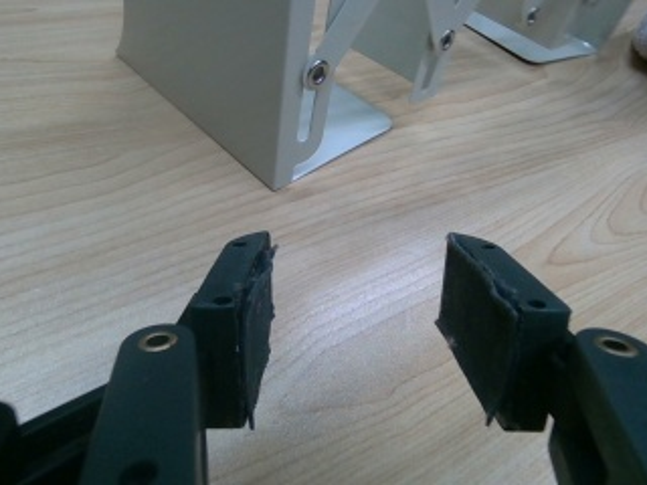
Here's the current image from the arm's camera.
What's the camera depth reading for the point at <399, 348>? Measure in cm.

14.7 cm

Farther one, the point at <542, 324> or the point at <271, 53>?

the point at <271, 53>

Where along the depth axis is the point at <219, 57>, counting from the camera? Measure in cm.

18.0 cm

